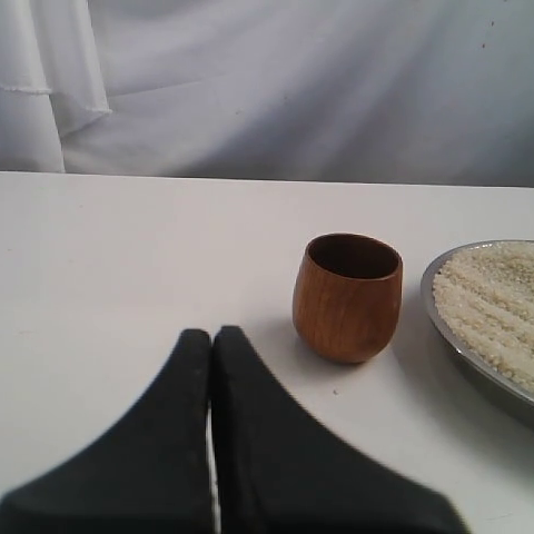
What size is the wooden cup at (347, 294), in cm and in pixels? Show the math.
Actual size ≈ 9.3 cm
Opposite edges: (338, 360), (356, 235)
Apparent size = √((356 − 338)² + (360 − 235)²) = 126 px
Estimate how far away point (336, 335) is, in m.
0.377
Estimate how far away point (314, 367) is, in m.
0.402
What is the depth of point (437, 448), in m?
0.342
